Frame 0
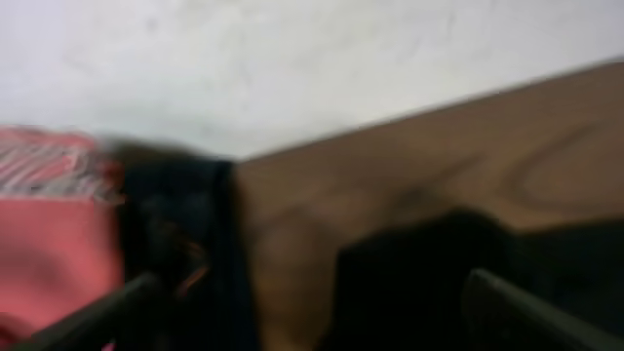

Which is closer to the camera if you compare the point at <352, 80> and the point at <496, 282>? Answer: the point at <496, 282>
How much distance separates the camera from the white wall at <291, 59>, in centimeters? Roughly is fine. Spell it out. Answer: twenty-four centimetres
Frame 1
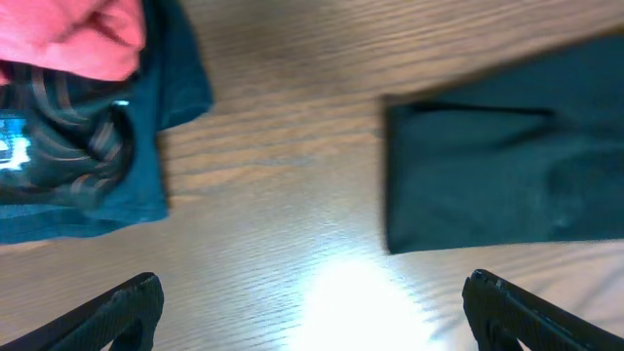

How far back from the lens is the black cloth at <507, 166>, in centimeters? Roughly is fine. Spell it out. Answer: thirty centimetres
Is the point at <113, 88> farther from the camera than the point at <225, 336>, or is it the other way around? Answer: the point at <225, 336>
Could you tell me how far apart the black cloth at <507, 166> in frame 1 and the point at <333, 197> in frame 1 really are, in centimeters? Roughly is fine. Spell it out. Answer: seventeen centimetres
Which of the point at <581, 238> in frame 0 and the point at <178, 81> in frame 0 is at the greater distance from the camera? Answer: the point at <178, 81> in frame 0
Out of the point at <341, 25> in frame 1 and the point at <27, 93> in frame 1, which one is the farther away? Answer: the point at <341, 25> in frame 1
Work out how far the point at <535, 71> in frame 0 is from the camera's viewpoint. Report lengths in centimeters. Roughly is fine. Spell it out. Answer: twenty-six centimetres
